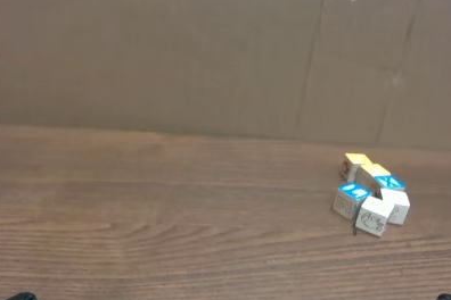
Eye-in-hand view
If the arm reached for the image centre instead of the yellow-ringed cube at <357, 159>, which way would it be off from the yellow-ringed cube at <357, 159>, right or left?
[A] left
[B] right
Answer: A
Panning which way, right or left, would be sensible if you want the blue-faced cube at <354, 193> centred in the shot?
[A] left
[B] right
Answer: B
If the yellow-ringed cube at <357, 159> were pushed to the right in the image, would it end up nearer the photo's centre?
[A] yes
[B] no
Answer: B
